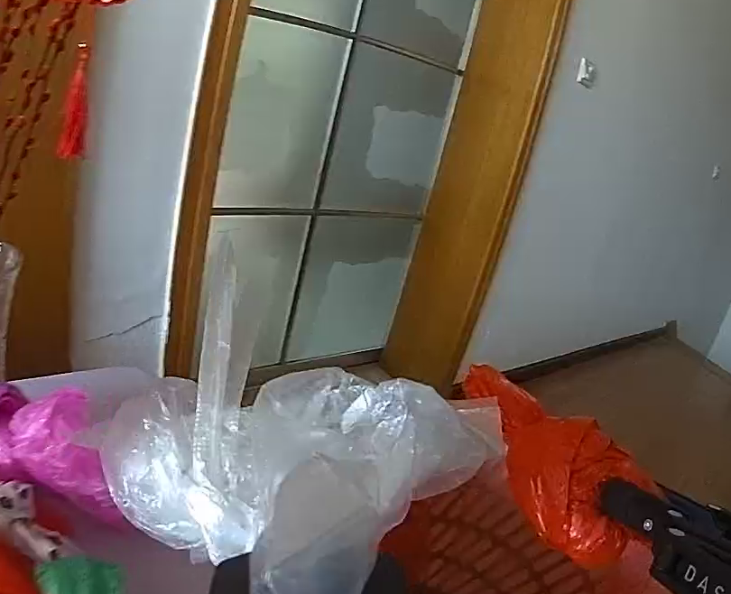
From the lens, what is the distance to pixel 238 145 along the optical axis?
4.285ft

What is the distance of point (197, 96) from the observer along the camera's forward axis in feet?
2.891

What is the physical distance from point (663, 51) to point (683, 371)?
2.098 metres

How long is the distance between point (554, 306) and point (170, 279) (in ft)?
5.275

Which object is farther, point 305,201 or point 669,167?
point 669,167

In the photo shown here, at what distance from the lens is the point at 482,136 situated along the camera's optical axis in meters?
1.617

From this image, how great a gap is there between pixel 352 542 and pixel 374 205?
1626mm

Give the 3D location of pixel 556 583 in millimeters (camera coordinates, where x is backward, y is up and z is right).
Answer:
(-451, -261, 188)

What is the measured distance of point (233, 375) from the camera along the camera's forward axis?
15.2 centimetres

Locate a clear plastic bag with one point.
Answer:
[311, 464]

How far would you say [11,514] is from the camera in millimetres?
209

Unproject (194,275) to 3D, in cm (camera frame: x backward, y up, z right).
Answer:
(-101.4, 4.5, -32.0)

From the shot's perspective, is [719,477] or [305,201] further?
[719,477]

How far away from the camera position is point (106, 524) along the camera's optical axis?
279mm

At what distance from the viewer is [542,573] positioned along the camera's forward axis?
0.469 m

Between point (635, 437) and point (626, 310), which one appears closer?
point (635, 437)

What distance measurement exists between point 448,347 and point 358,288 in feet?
1.134

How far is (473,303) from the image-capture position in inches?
67.16
